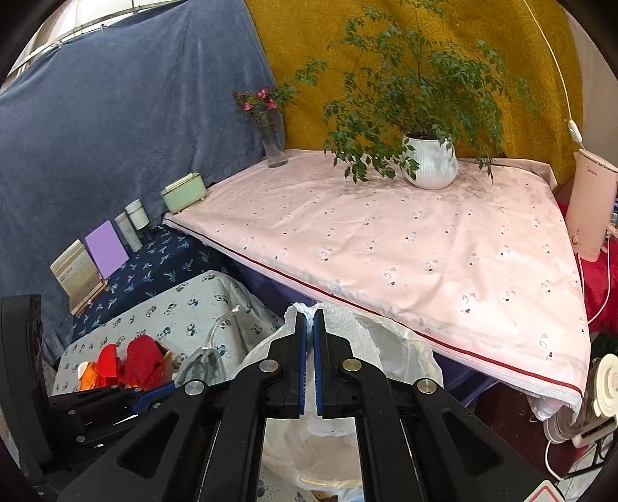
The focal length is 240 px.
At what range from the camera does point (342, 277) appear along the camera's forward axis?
14.55 inches

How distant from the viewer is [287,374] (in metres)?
0.08

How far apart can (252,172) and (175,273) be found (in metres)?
0.60

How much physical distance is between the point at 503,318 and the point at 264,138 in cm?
113.2

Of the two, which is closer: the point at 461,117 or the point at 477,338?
the point at 477,338

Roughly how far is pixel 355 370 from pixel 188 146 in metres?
1.20

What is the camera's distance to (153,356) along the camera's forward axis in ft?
0.98

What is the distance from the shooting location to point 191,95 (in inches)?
32.19

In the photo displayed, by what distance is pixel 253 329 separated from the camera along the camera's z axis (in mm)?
621

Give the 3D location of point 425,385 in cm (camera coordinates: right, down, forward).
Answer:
(3.8, 4.2, 6.6)

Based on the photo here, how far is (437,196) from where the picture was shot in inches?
20.42

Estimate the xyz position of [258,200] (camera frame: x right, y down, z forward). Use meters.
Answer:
(-0.170, -0.190, 0.751)

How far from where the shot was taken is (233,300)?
56.4 centimetres

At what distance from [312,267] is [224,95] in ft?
3.43

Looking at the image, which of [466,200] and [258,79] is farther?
[258,79]

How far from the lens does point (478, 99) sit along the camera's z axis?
378 millimetres

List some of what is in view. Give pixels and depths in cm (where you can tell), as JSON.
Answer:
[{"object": "green box", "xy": [184, 192], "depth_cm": 87.2}, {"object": "pink tablecloth", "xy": [386, 239], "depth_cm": 42.9}, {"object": "purple card", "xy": [106, 249], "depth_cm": 78.9}, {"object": "blue curtain", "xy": [116, 116]}, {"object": "potted plant", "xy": [429, 162], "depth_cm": 49.3}]
